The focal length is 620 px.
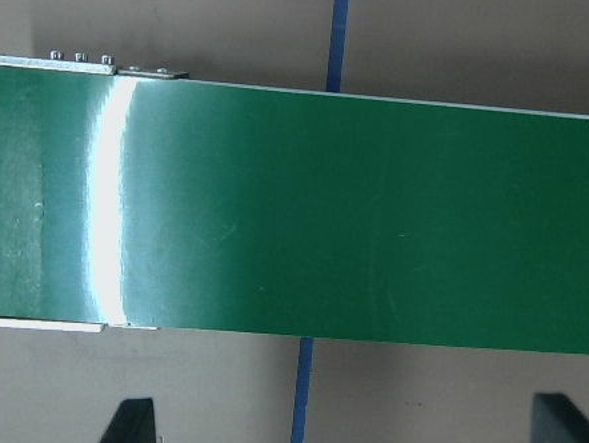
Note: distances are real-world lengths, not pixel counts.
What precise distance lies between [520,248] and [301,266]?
0.137m

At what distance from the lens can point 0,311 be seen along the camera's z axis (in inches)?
14.63

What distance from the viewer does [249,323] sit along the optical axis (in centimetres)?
38.3

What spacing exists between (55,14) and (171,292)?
0.660 feet

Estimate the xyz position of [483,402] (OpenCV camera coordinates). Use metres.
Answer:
(0.145, 0.139, 0.485)

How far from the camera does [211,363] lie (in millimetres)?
466

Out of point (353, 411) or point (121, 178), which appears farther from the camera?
point (353, 411)

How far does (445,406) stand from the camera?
0.484 metres

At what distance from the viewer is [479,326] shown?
1.291 ft

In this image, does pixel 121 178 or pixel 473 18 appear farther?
pixel 473 18

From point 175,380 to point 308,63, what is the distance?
25.3 cm

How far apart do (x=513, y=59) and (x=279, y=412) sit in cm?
31.1

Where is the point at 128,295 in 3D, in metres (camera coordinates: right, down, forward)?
(-0.100, 0.045, 0.375)

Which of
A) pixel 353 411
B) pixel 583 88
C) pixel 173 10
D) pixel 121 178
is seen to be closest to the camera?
pixel 121 178

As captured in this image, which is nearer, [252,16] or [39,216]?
[39,216]

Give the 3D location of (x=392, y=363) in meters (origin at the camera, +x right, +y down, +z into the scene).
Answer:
(0.074, 0.107, 0.473)

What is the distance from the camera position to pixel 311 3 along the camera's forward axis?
0.409 meters

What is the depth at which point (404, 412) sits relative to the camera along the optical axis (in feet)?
1.587

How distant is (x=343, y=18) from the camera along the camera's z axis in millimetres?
412

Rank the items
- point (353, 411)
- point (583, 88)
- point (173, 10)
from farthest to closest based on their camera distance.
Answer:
point (353, 411), point (583, 88), point (173, 10)

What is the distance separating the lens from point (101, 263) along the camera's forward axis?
0.371 meters

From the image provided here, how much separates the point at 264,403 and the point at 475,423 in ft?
0.540

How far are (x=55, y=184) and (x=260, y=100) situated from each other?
0.130m
